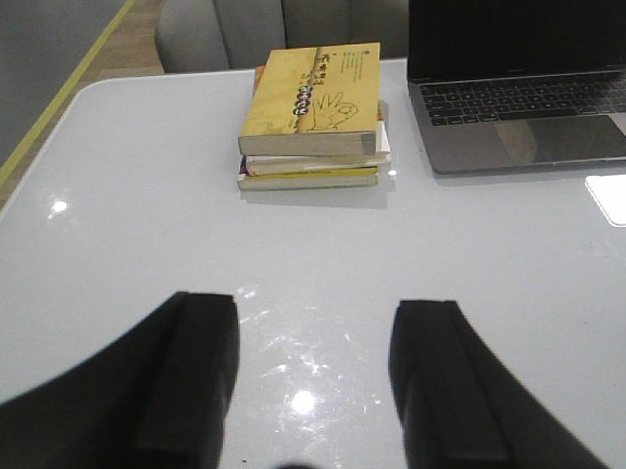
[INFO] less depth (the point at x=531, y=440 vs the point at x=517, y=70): The point at x=531, y=440
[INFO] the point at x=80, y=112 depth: 74.8 cm
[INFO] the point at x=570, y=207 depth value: 53.2 cm
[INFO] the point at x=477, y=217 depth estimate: 53.2 cm
